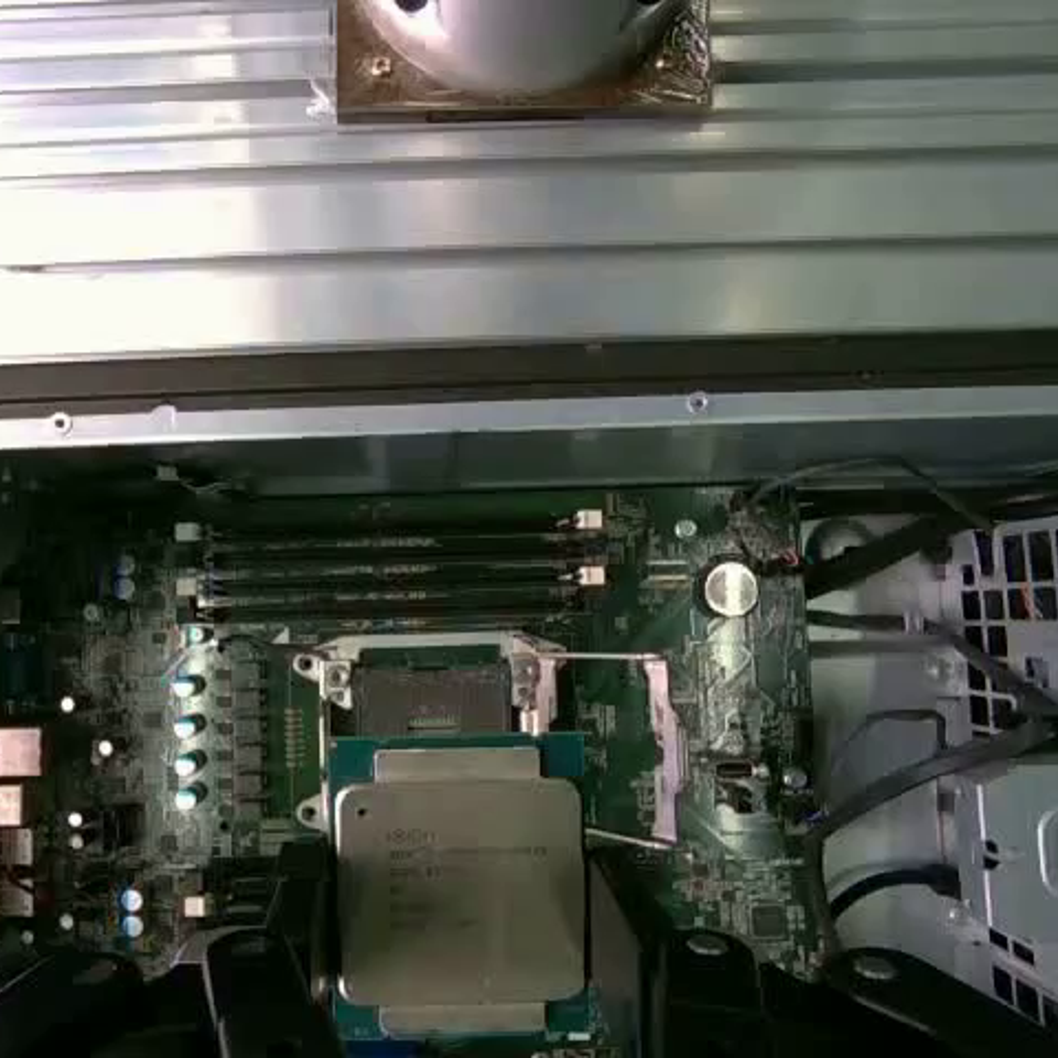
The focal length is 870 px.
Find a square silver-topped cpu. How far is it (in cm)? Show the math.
Location: (459, 869)
Opposite edges: (459, 781), (459, 1006)
Size in pixels = 1006 − 781 = 225 px
Real size ≈ 3.8 cm
Distance from the camera = focal length × real size ÷ size in pixels = 870 × 3.8 ÷ 225 = 14.7 cm
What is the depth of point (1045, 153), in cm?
35.6
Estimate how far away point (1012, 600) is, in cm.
30.4
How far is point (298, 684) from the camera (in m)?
0.330
